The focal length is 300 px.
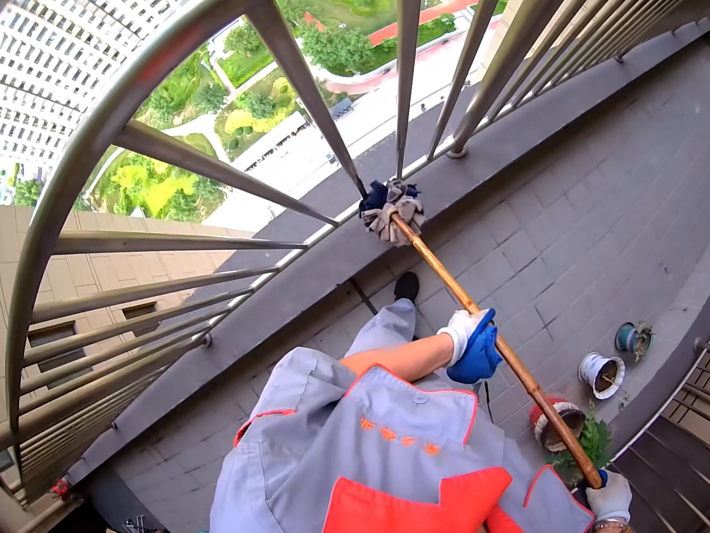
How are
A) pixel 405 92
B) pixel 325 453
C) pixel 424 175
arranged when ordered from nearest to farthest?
pixel 325 453 → pixel 405 92 → pixel 424 175

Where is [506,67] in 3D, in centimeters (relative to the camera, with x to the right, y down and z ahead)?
(27.7, -38.1, 42.7)

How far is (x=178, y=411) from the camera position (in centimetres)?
147.5

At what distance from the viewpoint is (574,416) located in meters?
0.995

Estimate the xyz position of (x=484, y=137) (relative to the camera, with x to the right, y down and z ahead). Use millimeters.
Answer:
(451, -461, 925)

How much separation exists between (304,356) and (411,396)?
14.0 centimetres

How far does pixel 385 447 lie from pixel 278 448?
9.7 cm

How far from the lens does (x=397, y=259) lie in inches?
50.76

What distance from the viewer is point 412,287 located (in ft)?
4.200

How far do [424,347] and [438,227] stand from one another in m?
0.947

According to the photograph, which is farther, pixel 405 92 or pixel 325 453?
pixel 405 92

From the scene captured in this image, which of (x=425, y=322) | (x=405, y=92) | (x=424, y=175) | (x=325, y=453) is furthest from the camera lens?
(x=425, y=322)

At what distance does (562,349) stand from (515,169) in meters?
0.904

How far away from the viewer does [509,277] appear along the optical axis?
1224mm

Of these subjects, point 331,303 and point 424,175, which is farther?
point 331,303

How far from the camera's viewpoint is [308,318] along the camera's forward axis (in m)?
1.358

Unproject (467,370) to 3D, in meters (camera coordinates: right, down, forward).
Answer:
(0.198, 0.184, 0.486)

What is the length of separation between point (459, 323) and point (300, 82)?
43.7 centimetres

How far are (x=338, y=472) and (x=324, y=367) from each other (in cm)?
16.4

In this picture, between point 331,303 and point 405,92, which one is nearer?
point 405,92

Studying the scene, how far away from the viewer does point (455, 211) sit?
127.2 centimetres

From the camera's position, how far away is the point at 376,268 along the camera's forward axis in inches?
51.27

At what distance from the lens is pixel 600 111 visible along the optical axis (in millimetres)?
1014
